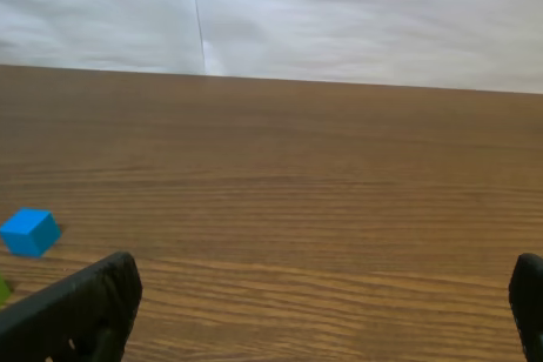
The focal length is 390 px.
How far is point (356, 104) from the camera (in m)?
0.57
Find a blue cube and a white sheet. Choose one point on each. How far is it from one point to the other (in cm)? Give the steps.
Blue cube: at (28, 232), depth ≈ 30.3 cm
White sheet: at (65, 2), depth ≈ 59.5 cm
Offset across the image ≈ 34.2 cm
Depth offset = 59.5 - 30.3 = 29.2 cm
Distance = √(offset across the image² + depth offset²) = √(34.2² + 29.2²) = 45.0 cm
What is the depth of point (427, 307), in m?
0.28
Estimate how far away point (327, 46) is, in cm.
60.7
